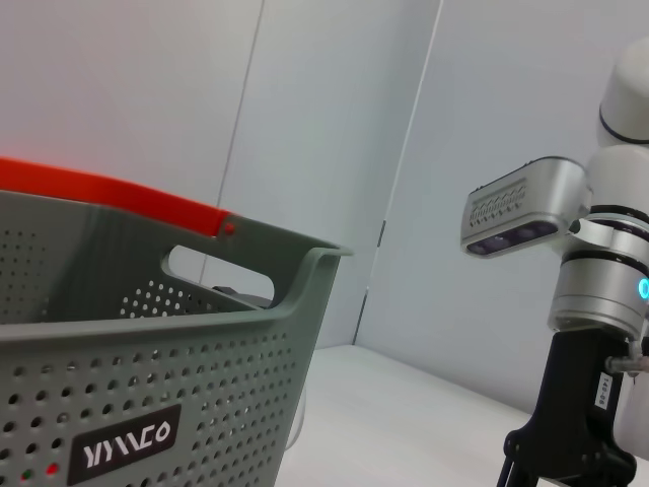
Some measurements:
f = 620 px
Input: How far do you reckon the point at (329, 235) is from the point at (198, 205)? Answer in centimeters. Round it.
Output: Roughly 38cm.
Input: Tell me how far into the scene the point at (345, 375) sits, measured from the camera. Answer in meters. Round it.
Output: 0.81m, roughly.
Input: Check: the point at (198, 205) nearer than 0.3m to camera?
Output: no
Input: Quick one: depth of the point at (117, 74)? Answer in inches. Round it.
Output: Estimated at 20in.
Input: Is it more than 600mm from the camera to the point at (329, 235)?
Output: yes
